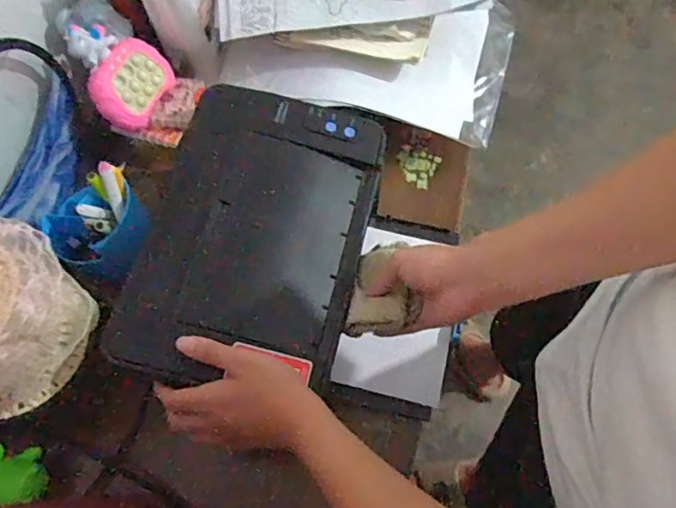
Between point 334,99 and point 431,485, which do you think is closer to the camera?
point 431,485

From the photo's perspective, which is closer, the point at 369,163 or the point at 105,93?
the point at 369,163

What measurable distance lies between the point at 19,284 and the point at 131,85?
0.327 metres

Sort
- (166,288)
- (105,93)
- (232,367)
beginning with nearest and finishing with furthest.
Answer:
(232,367) → (166,288) → (105,93)

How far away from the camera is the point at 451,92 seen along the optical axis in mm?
757

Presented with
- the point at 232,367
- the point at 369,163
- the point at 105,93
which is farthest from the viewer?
the point at 105,93

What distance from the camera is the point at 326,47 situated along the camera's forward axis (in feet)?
2.395

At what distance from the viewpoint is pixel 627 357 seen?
16.34 inches

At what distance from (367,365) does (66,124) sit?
1.597 feet

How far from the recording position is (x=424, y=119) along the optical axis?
73.2 cm

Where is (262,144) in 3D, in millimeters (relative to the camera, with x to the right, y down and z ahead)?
(-83, -119, 598)

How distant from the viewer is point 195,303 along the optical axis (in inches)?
21.49

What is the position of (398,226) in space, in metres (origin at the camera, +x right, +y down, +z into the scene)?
(0.081, -0.036, 0.735)

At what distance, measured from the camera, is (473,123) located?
0.745 metres

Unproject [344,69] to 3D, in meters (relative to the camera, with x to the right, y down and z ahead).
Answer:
(0.009, -0.248, 0.737)

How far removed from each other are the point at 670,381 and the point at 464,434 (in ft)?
1.033

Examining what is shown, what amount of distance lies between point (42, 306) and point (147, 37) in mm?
437

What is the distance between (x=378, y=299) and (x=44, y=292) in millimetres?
307

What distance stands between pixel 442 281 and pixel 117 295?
0.329 m

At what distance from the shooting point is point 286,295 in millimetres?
555

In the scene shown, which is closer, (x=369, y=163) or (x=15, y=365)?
(x=15, y=365)

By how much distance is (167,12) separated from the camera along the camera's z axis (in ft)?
2.249

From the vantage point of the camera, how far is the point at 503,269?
0.456m
